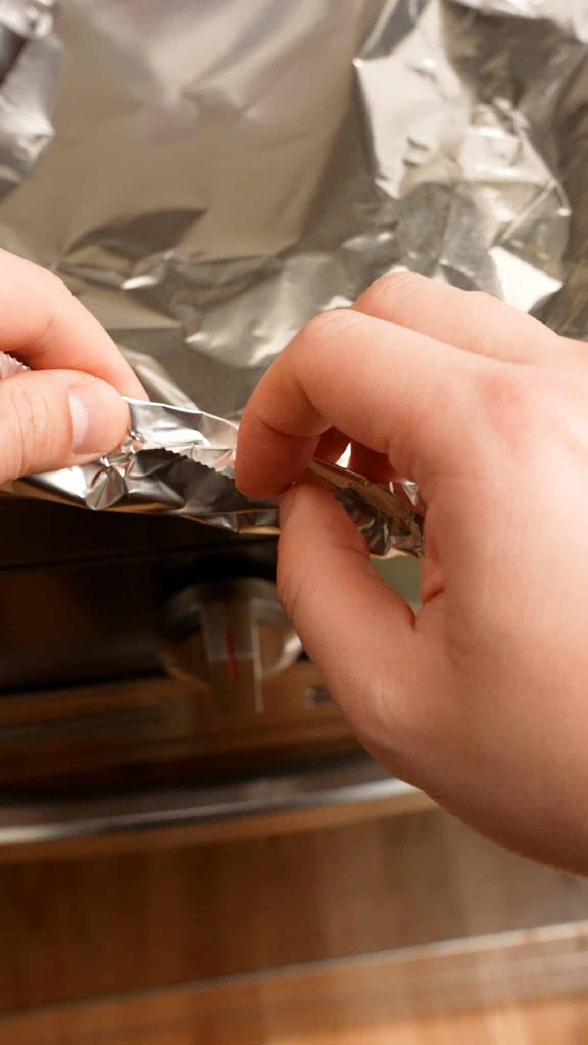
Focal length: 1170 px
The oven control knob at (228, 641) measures 4.4 cm across.
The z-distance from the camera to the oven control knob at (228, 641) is 38.0 cm.
